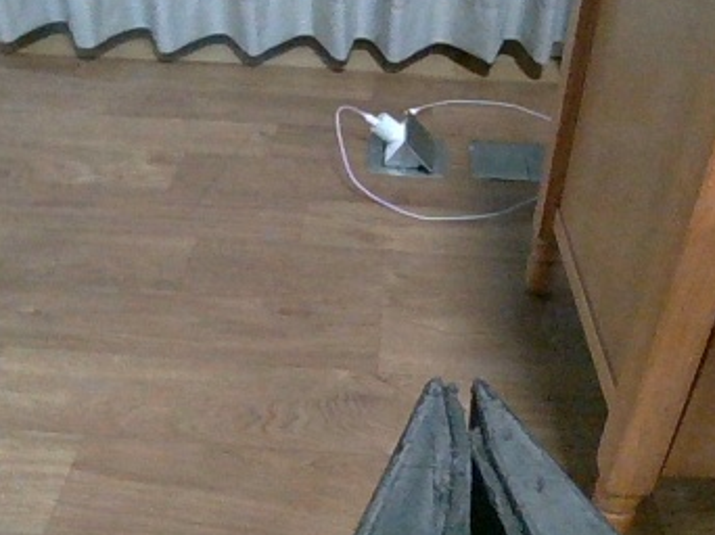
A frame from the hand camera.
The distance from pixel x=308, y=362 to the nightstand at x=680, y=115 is 51 cm.
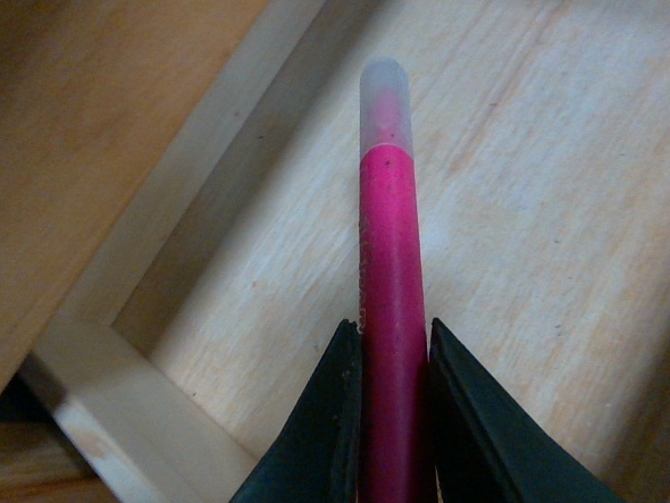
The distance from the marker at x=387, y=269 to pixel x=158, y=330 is 19 cm.
